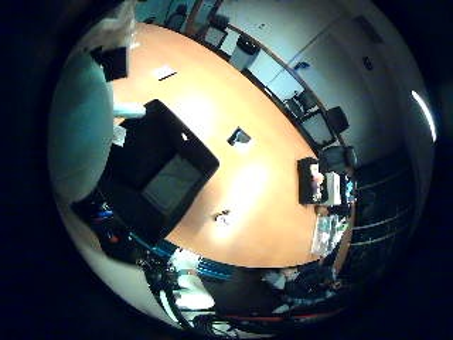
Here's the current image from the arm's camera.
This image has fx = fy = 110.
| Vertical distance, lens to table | 0.554 metres |
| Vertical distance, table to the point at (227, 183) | 0.000 metres |
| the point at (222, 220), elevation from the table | 0.040 metres |
